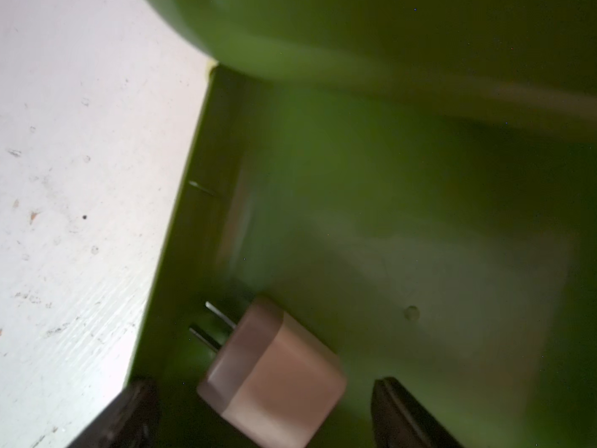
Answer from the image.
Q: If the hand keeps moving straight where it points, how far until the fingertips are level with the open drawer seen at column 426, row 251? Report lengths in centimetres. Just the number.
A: 4.9
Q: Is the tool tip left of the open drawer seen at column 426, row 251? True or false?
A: true
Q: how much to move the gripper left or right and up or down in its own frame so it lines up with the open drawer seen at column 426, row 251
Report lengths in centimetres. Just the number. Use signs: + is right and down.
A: [6.8, -2.4]
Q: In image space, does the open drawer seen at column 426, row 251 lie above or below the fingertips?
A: above
